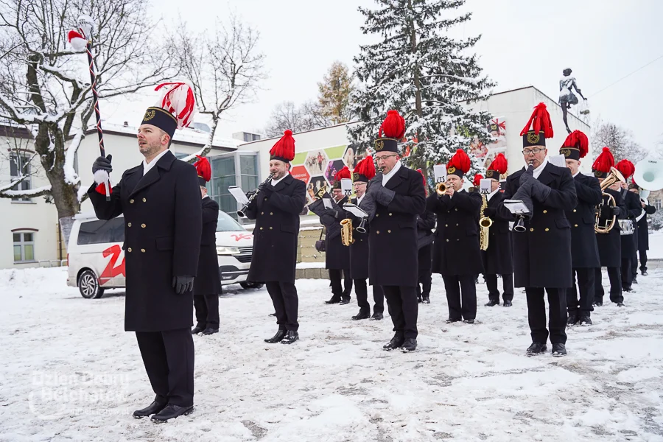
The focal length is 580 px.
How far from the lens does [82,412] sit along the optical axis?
169 inches

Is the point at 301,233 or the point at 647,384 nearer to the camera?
the point at 647,384

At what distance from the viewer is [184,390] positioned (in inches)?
163

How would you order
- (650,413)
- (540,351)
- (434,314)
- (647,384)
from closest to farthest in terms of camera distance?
(650,413), (647,384), (540,351), (434,314)

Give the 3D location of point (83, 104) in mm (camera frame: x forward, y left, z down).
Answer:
(22125, 9521, -4456)

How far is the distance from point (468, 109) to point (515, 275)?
15.9 meters

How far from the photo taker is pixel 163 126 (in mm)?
4270

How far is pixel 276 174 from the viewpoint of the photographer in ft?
22.2

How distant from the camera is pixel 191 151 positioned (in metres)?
36.2

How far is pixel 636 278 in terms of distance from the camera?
11672mm

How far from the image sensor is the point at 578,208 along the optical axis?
7031 millimetres

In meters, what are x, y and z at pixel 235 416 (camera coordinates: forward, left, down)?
(4.00, 0.67, 1.36)

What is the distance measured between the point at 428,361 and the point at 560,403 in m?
1.60

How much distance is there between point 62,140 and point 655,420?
73.5 feet

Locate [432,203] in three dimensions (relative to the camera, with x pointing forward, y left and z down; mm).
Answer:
(7516, -1312, -226)

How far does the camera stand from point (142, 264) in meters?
4.04

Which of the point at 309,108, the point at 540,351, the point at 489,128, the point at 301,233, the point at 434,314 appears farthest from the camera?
the point at 309,108

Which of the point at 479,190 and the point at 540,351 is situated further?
the point at 479,190

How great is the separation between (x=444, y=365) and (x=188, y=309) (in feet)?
8.04

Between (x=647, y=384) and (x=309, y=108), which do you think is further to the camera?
(x=309, y=108)

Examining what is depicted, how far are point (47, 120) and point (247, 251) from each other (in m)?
12.1

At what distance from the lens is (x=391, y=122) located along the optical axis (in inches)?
245

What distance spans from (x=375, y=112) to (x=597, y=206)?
13.4 meters
